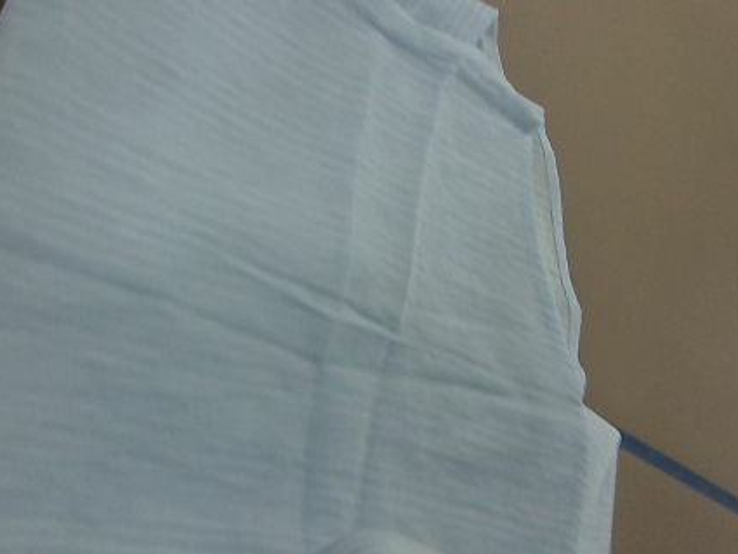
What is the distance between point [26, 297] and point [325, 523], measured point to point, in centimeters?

16.2 cm.

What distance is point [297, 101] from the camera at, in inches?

14.6 in.

